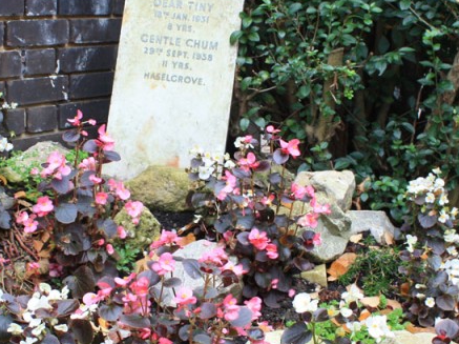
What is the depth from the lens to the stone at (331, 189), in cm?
406.2
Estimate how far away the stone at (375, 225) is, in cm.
410.5
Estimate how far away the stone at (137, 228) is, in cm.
366.8
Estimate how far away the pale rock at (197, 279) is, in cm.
330.1
